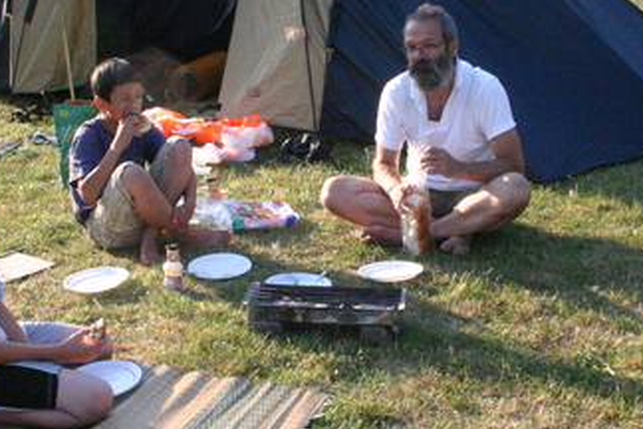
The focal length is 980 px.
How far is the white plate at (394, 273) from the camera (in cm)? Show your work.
Endpoints: (357, 271), (423, 271)
Actual size ≈ 30.8 cm
Size in pixels = 423 - 357 = 66 px
Depth = focal length * actual size / size in pixels = 980 * 30.8 / 66 = 457.3 cm
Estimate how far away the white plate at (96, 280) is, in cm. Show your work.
Endpoints: (63, 285), (130, 275)
Actual size ≈ 31.1 cm
Size in pixels = sqrt((130 - 63)^2 + (285 - 275)^2) = 68 px
Depth = focal length * actual size / size in pixels = 980 * 31.1 / 68 = 448.2 cm
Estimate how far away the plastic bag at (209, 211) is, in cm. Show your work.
Endpoints: (191, 220), (232, 220)
Actual size ≈ 22.1 cm
Size in pixels = 232 - 191 = 41 px
Depth = focal length * actual size / size in pixels = 980 * 22.1 / 41 = 528.2 cm
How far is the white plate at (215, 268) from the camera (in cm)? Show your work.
Endpoints: (187, 266), (252, 266)
Actual size ≈ 31.1 cm
Size in pixels = 252 - 187 = 65 px
Depth = focal length * actual size / size in pixels = 980 * 31.1 / 65 = 468.9 cm
